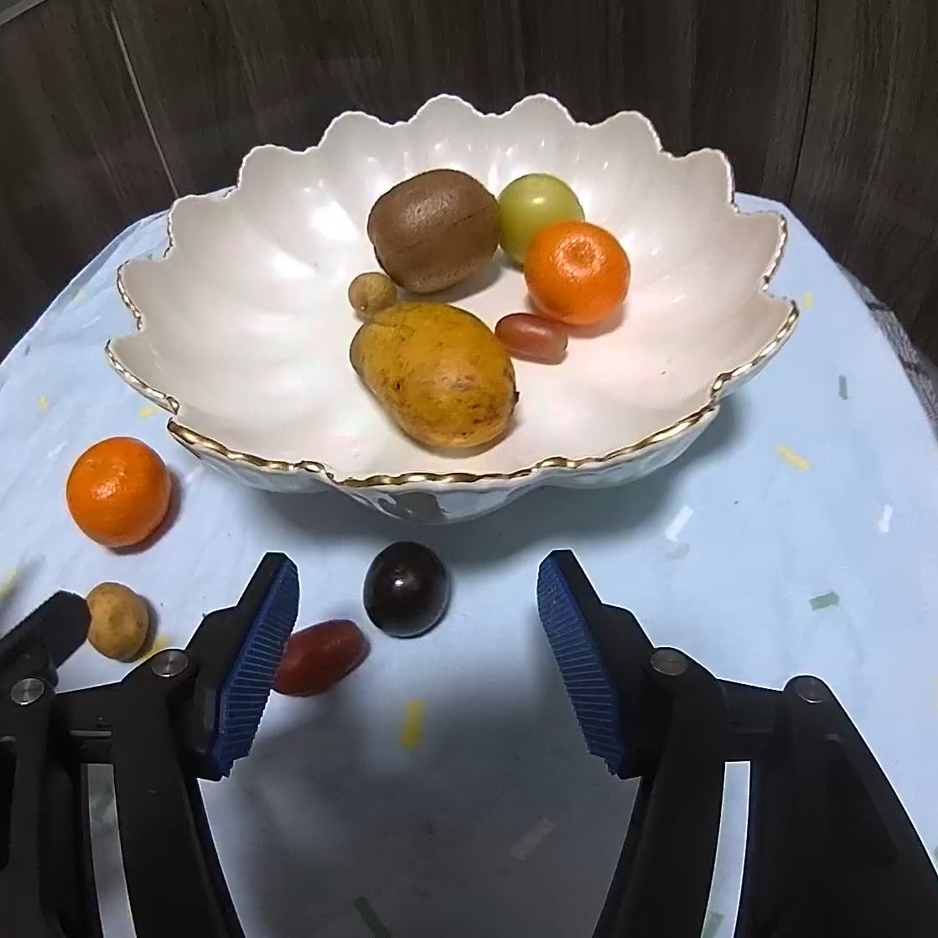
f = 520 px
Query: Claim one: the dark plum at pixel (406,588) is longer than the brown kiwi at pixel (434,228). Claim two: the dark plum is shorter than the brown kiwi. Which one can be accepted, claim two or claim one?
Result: claim two
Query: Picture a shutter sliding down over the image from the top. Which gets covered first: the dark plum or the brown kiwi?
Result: the brown kiwi
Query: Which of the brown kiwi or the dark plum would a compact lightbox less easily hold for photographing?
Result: the brown kiwi
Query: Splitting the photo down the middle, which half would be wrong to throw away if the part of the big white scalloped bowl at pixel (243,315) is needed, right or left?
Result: left
